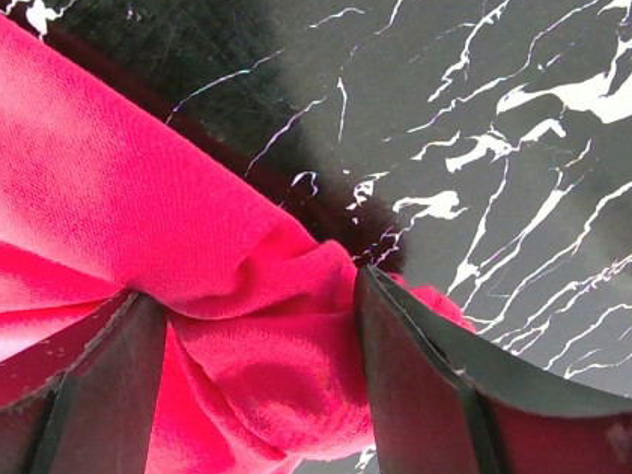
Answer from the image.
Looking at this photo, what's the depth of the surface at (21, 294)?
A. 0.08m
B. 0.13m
B
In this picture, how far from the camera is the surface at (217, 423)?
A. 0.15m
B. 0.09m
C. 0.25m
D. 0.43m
A
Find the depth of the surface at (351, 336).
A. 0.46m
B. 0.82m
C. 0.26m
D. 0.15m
D
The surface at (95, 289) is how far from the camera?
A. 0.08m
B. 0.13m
B
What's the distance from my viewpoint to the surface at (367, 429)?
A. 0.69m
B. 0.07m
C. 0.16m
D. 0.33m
C
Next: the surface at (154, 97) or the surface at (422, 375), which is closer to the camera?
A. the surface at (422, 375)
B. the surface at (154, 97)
A
